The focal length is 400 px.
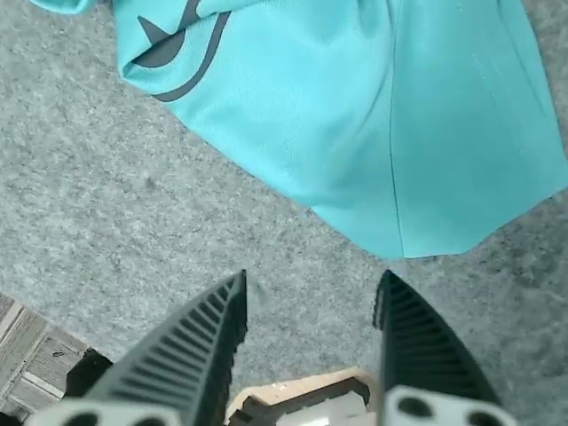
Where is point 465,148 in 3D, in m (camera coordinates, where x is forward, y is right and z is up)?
(0.199, 0.091, 0.033)

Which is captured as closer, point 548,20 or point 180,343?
point 180,343

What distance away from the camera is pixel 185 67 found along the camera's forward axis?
0.179 m

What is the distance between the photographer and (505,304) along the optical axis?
0.771 ft

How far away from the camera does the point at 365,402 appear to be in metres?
0.252

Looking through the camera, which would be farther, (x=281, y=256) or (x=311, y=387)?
(x=311, y=387)

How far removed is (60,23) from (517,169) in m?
0.233

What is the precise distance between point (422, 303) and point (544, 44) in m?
0.160

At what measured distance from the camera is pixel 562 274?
0.229m

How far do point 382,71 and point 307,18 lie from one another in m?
0.040

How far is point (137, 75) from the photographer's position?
0.182 m

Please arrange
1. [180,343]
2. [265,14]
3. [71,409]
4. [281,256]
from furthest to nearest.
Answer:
[281,256] > [265,14] > [180,343] > [71,409]

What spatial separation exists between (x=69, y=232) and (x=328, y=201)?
0.466ft

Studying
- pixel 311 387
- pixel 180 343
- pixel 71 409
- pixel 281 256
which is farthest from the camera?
pixel 311 387

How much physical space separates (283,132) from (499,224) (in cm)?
12.3

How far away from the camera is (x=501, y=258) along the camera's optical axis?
0.226 meters

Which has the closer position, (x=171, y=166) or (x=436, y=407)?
(x=436, y=407)

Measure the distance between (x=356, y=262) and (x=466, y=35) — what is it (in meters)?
0.125

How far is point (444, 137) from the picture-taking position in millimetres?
196

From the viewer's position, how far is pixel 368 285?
0.754 ft

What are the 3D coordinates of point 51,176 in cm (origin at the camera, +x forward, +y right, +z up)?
(21.0, -12.1, 2.0)

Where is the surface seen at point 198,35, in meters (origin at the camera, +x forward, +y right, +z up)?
(0.173, -0.036, 0.077)

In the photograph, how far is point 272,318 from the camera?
0.238 metres
